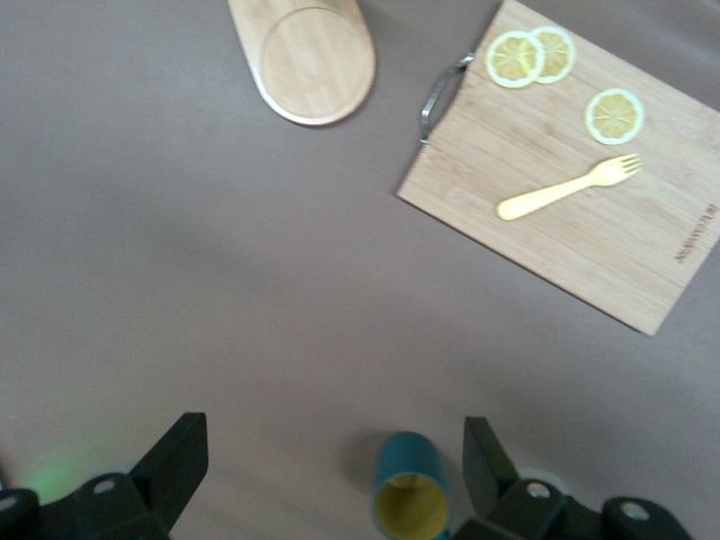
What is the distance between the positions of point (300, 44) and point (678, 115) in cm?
42.0

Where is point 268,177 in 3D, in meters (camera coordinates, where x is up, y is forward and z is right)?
(0.115, 0.513, -0.112)

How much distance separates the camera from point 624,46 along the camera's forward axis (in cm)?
46.7

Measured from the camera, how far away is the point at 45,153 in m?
0.529

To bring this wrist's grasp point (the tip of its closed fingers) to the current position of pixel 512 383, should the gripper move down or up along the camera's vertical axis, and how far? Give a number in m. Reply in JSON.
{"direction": "down", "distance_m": 0.067}

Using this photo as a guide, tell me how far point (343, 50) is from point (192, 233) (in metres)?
0.276

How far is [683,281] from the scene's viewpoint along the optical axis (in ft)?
1.583

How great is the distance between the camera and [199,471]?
0.480 ft

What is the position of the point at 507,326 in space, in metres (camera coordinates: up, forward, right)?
(-0.061, 0.511, 0.169)

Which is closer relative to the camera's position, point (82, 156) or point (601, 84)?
point (601, 84)

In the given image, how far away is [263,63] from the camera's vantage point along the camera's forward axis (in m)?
0.494

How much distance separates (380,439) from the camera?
0.537 meters

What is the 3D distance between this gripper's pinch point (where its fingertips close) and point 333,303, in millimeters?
361

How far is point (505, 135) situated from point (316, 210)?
8.98 inches

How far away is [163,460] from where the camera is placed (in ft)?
0.393

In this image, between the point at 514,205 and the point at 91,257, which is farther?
the point at 91,257

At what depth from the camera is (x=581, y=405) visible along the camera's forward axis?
0.515 m

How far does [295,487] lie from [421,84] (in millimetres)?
512

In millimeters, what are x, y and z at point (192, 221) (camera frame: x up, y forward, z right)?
(65, 525, -206)

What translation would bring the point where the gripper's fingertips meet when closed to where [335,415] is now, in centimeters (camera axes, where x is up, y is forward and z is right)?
(-11.1, 37.3, -2.4)

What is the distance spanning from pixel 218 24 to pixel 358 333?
0.395 meters

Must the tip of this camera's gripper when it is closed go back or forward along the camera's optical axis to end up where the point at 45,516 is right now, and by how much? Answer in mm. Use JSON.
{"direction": "back", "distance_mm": 62}

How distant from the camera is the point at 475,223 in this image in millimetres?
490

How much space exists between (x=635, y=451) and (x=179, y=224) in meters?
0.611
